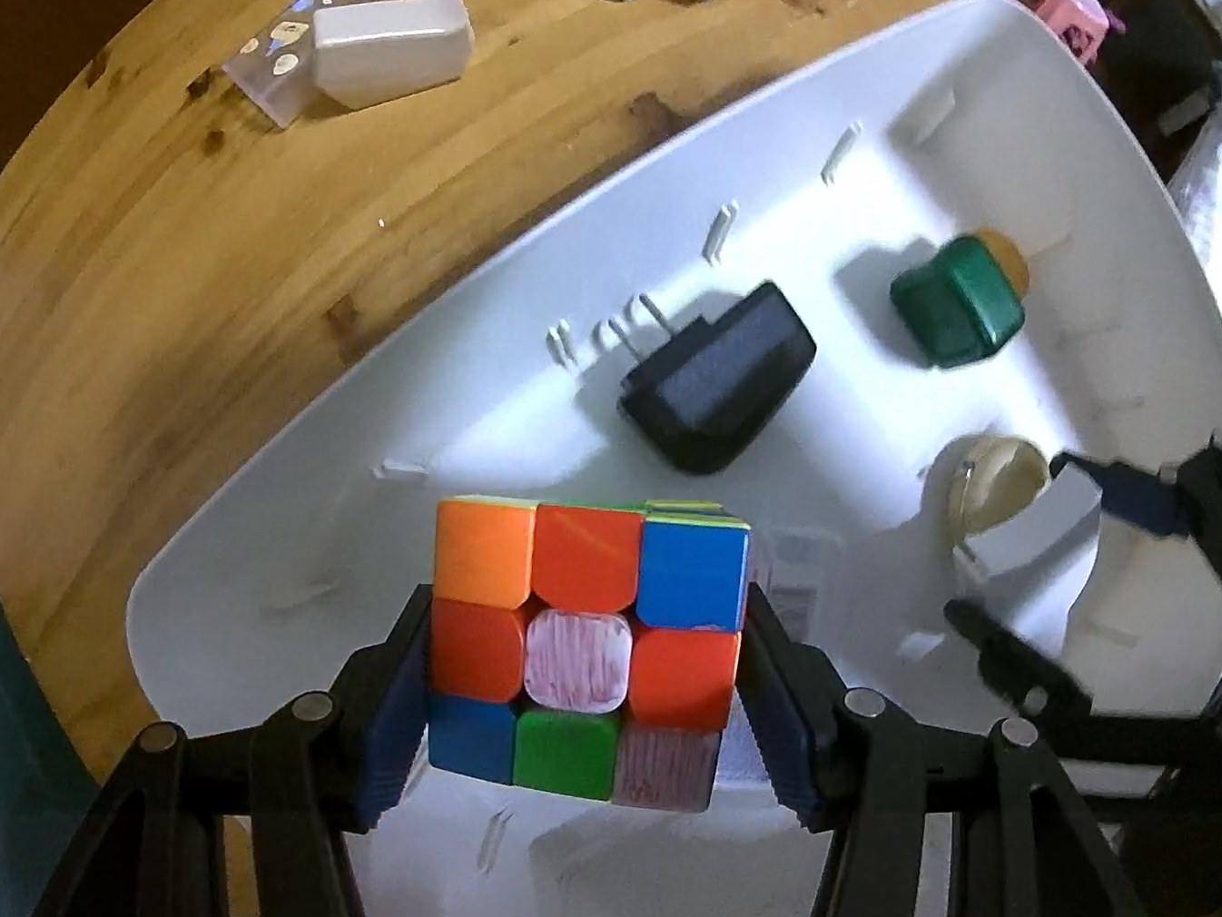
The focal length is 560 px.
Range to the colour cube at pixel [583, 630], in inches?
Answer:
Roughly 3.5 inches.
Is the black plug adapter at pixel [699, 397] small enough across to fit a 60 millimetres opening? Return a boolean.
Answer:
True
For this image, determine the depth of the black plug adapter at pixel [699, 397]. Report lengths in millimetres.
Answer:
Roughly 151 millimetres.
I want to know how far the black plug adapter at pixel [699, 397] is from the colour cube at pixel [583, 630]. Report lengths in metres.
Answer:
Roughly 0.082 metres.
